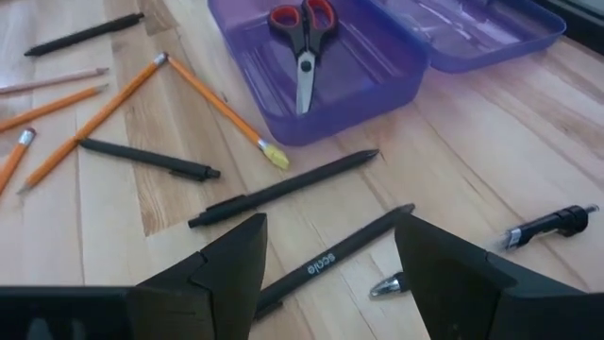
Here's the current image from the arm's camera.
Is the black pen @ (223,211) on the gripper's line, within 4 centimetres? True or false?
False.
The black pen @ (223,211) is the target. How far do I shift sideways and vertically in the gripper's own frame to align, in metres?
You'd move 0.067 metres left and 0.044 metres down.
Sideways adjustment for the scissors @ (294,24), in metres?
Looks like 0.022 metres left.
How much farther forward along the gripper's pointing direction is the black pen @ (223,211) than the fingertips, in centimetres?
Looks like 9.3 centimetres.
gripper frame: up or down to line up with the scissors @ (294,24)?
Move the gripper up.
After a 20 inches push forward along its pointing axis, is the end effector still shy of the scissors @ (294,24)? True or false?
False.
